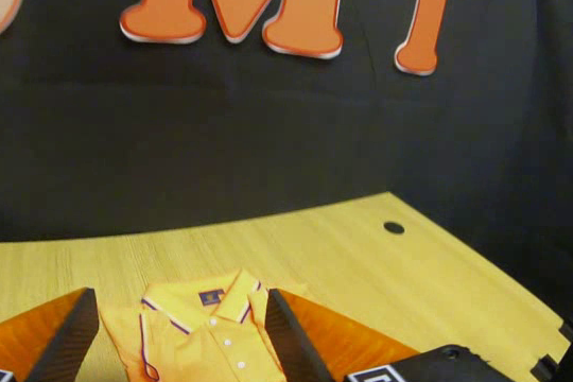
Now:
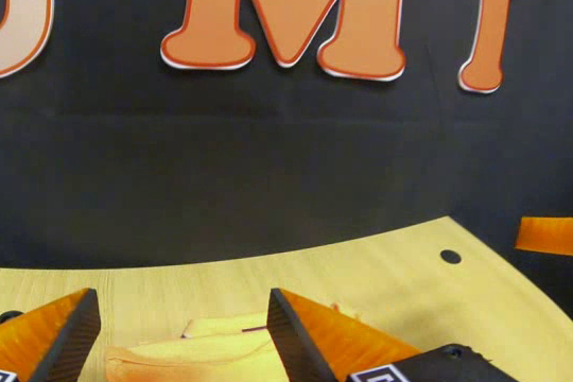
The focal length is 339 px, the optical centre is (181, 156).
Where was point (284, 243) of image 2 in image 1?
[233, 213]
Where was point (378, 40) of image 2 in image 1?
[318, 21]
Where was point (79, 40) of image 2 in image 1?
[44, 14]
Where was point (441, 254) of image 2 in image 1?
[385, 225]
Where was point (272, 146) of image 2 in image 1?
[219, 116]
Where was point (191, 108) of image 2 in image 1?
[145, 79]
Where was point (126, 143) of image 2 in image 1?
[84, 112]
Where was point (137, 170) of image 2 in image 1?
[93, 138]
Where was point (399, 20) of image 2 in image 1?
[338, 4]
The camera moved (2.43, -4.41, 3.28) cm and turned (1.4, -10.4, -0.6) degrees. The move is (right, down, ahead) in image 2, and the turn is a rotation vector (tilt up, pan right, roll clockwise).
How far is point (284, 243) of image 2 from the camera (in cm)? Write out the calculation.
In image 1: (233, 213)
Lens distortion: too large to triangulate
Depth ≈ 62.8 cm
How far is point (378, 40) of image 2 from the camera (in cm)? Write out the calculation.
In image 1: (318, 21)
Lens distortion: too large to triangulate
Depth ≈ 44.2 cm
